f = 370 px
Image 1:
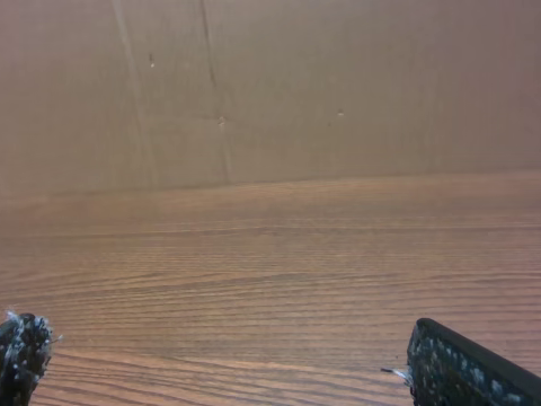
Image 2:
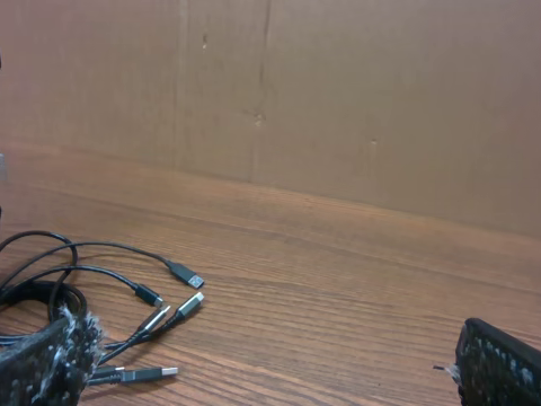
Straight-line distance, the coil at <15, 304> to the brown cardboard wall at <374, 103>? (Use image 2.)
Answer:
around 20.4 in
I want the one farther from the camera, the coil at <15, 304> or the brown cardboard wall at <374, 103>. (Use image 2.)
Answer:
the brown cardboard wall
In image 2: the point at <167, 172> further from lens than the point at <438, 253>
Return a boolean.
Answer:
true
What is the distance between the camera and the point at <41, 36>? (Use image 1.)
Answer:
around 22.6 in
